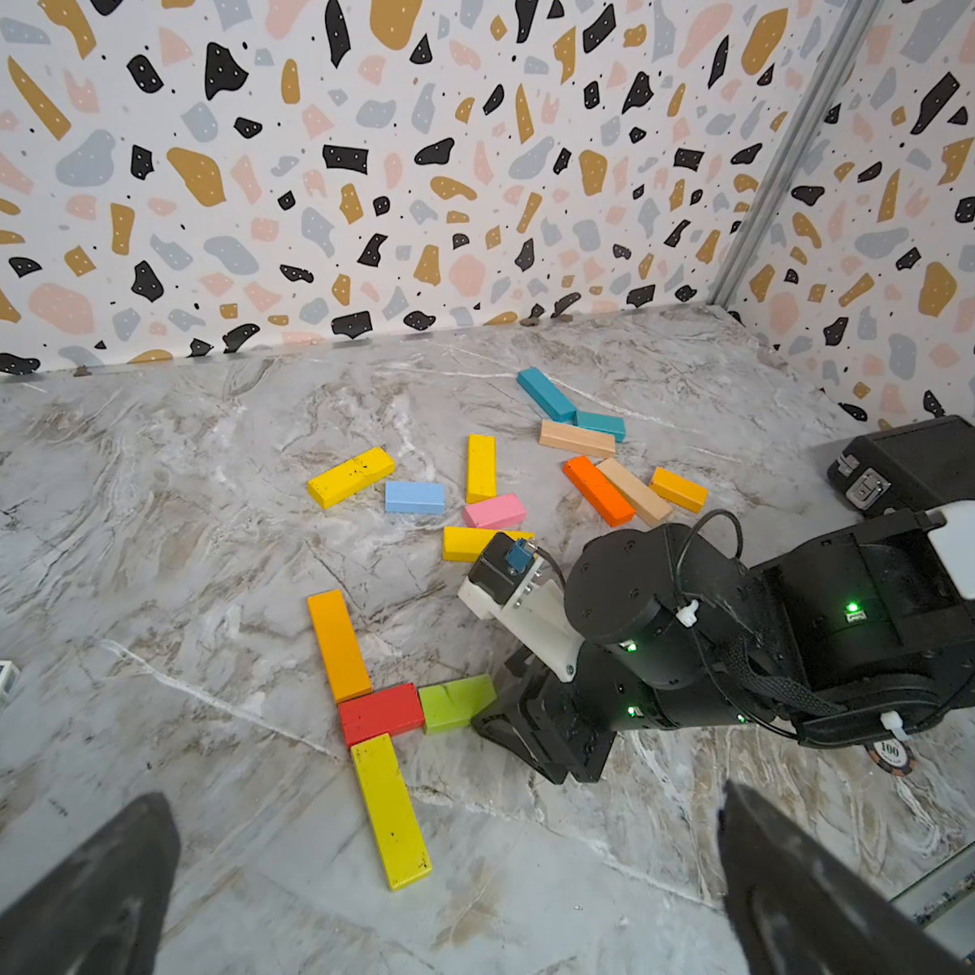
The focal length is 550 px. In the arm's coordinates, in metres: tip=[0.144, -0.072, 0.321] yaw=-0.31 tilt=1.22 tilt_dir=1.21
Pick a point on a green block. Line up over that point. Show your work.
Green block: pixel (451, 702)
Going straight down, the gripper lands: below the image
Offset right in the image ≈ 0.048 m
Offset up in the image ≈ 0.157 m
Image right, in the arm's axes = (cos(yaw), sin(yaw)) = (cos(-0.31), sin(-0.31)) = (0.952, -0.305)
Image up, in the arm's axes = (-sin(yaw), cos(yaw)) = (0.305, 0.952)
Move = offset right * image right + offset up * image up = 0.048 * (0.952, -0.305) + 0.157 * (0.305, 0.952) = (0.094, 0.135) m
Goal = tip + move = (0.144, -0.072) + (0.094, 0.135) = (0.238, 0.063) m
Distance to move = sqrt(0.094^2 + 0.135^2) = 0.165 m
Lined up before the move (within 0.02 m)? 0.165 >= 0.02, so no
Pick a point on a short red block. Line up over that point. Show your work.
Short red block: pixel (386, 712)
Going straight down, the gripper lands: below the image
Offset right in the image ≈ -0.001 m
Offset up in the image ≈ 0.147 m
Image right, in the arm's axes = (cos(yaw), sin(yaw)) = (cos(-0.31), sin(-0.31)) = (0.952, -0.305)
Image up, in the arm's axes = (-sin(yaw), cos(yaw)) = (0.305, 0.952)
Move = offset right * image right + offset up * image up = -0.001 * (0.952, -0.305) + 0.147 * (0.305, 0.952) = (0.044, 0.140) m
Goal = tip + move = (0.144, -0.072) + (0.044, 0.140) = (0.188, 0.068) m
Distance to move = sqrt(0.044^2 + 0.140^2) = 0.147 m
Lined up before the move (within 0.02 m)? 0.147 >= 0.02, so no
